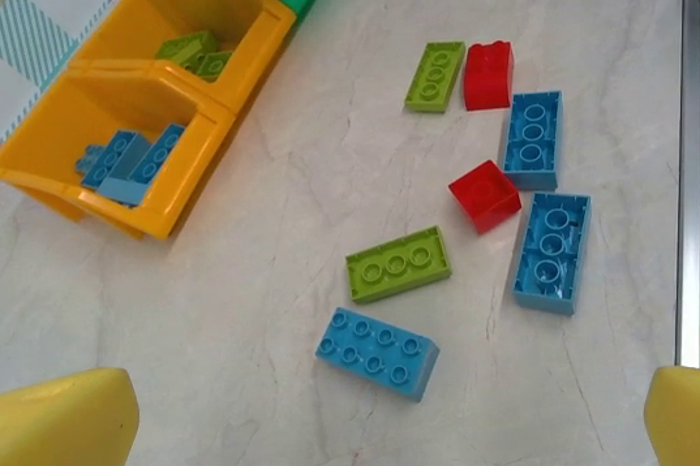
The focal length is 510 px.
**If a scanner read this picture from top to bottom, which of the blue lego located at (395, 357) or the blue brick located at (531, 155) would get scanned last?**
the blue lego

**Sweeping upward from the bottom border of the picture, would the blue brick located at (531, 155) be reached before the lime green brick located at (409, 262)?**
no

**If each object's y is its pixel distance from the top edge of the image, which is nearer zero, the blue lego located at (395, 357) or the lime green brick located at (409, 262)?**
the lime green brick

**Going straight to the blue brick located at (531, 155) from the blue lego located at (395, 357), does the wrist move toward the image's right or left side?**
right

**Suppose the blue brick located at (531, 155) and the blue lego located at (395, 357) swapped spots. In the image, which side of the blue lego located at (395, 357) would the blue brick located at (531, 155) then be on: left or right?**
left

